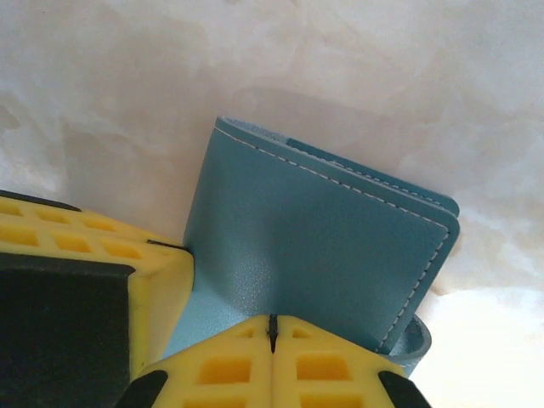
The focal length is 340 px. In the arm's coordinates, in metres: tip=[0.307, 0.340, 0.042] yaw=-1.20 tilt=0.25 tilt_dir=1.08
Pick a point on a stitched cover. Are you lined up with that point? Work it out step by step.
Stitched cover: pixel (323, 246)
Where the gripper would land: (287, 280)
Gap right in the image ≈ 0.013 m
Gap up in the image ≈ 0.025 m
Image right, in the arm's axes = (cos(yaw), sin(yaw)) = (cos(-1.20), sin(-1.20)) = (0.362, -0.932)
Image up, in the arm's axes = (-sin(yaw), cos(yaw)) = (0.932, 0.362)
Move = gap right × image right + gap up × image up = 0.013 × (0.362, -0.932) + 0.025 × (0.932, 0.362) = (0.028, -0.003) m
Goal = tip + move = (0.307, 0.340) + (0.028, -0.003) = (0.335, 0.337) m
Distance to move = √(0.028² + (-0.003)²) = 0.028 m
Lined up (within 0.02 m)? 0.028 ≥ 0.02, so no
